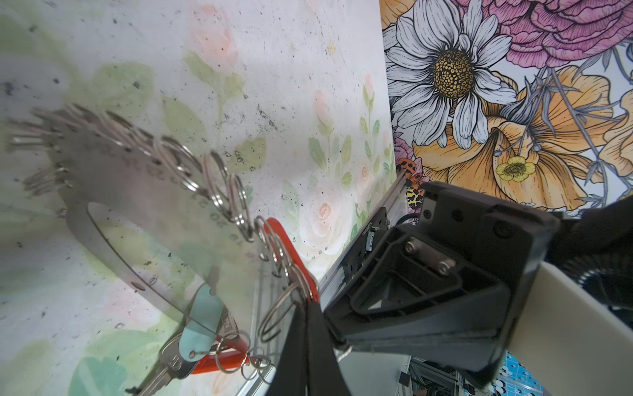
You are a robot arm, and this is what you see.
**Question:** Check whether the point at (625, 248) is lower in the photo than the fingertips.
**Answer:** no

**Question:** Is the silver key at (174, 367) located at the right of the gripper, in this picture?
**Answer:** no

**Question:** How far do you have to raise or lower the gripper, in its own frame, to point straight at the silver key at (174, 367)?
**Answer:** down 3.5 inches

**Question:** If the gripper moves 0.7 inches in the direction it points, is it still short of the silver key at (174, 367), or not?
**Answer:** yes

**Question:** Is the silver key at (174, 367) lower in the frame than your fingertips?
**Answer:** yes

